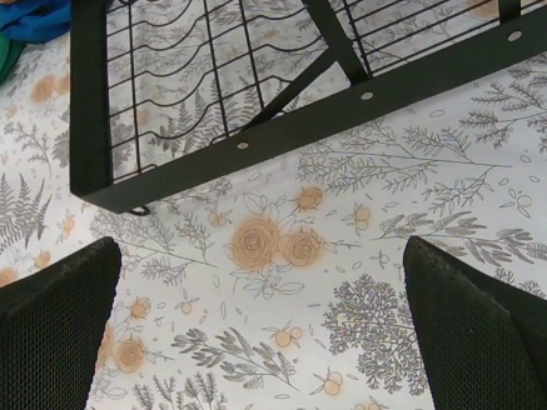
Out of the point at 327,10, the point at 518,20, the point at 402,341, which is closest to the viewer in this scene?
the point at 327,10

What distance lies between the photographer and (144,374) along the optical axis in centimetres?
39.7

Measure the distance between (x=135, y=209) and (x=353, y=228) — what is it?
0.675 ft

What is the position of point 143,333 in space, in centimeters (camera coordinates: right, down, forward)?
(-10.8, 10.6, 41.0)

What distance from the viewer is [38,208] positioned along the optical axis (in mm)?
517

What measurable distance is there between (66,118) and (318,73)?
351 millimetres

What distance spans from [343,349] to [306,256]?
0.071 metres

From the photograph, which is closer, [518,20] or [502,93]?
[518,20]

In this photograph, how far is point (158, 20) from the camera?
0.503 metres

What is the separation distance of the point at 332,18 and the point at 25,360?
0.751ft

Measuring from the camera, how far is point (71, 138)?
1.381ft

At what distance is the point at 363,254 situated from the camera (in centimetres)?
35.1

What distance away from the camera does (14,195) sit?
54.0 cm

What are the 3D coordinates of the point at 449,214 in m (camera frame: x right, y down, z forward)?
(0.119, 0.006, 0.334)

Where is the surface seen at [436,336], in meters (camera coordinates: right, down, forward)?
(0.039, 0.032, 0.120)

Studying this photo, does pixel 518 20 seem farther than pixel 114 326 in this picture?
No

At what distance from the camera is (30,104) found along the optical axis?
0.583 m

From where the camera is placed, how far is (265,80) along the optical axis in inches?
16.22

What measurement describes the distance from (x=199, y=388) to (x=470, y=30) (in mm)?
326

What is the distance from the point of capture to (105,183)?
443 millimetres

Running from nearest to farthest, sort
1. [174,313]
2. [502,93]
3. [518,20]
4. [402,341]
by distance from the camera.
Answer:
[518,20], [402,341], [502,93], [174,313]

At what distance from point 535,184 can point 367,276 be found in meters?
0.124

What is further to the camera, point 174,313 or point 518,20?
point 174,313
